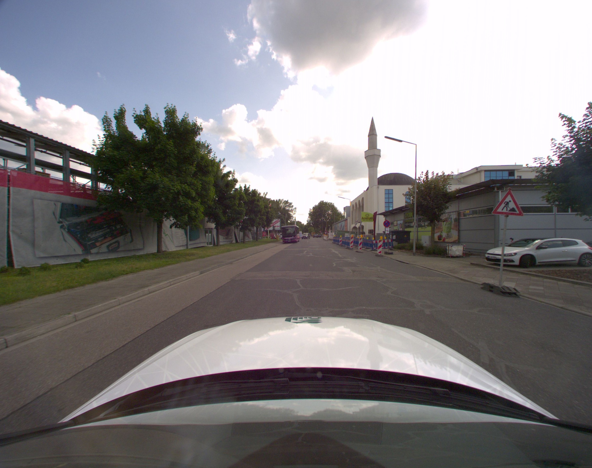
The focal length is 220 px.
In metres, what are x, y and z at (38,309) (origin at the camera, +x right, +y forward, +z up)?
(-5.57, 4.72, -1.61)

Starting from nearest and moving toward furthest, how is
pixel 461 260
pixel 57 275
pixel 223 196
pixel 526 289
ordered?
pixel 526 289 < pixel 57 275 < pixel 461 260 < pixel 223 196

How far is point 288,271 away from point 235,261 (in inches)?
231

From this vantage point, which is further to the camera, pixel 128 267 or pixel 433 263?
pixel 433 263

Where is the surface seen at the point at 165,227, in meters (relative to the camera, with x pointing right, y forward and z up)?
(-11.02, 18.10, 0.46)

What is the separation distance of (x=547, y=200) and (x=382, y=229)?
3788cm

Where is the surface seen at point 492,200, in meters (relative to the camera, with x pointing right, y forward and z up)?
(13.94, 16.09, 2.32)

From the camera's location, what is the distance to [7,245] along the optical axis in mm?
8897

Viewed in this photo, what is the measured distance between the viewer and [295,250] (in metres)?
20.2

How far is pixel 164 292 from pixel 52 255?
8.35 metres

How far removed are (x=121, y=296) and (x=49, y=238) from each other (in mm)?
8297

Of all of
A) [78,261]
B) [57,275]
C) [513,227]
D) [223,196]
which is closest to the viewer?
[57,275]

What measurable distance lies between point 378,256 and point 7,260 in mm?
19148

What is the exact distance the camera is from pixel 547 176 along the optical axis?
364 inches

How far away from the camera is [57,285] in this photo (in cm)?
645

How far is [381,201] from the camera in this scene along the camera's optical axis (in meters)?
47.3

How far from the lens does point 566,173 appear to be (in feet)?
27.4

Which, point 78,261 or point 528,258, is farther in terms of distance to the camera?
point 78,261

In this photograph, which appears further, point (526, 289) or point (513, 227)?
point (513, 227)

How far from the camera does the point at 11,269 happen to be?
852 cm

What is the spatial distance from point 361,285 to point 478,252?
16050 millimetres

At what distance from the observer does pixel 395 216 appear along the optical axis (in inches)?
1342

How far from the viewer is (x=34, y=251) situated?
379 inches
